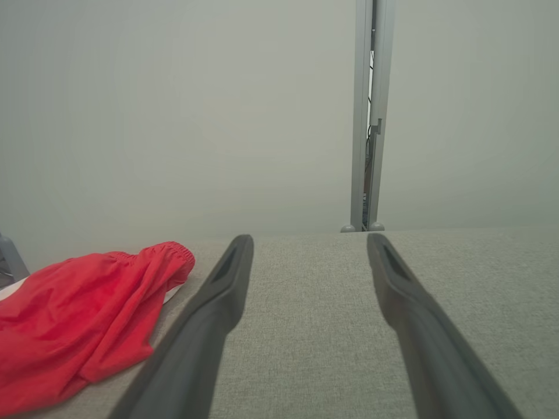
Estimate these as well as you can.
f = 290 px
For the log: distance between the shorts located at (71,314) and pixel (430,54), in millimetres? Number only.
699

How far back from the lens is the shorts located at (71,314), in millimetres? Number only.
260

Which sits further from the lens, pixel (351,102) or pixel (384,378)?
pixel (351,102)

Is pixel (257,218) in front of pixel (430,54), as seen from the camera?
no

